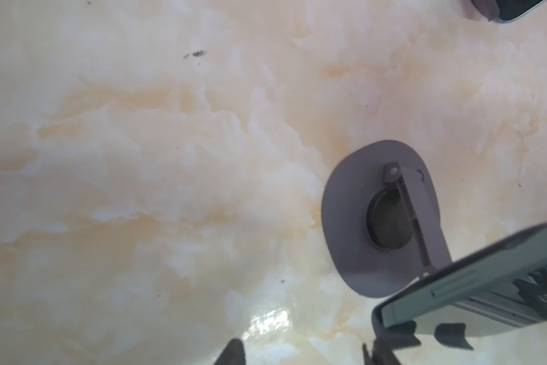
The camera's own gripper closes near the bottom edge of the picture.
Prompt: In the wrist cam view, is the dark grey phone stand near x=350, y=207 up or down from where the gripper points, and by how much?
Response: up by 0.5 centimetres

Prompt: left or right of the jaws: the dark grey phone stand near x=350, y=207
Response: right

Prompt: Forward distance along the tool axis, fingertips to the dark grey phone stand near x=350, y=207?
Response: ~8.1 centimetres

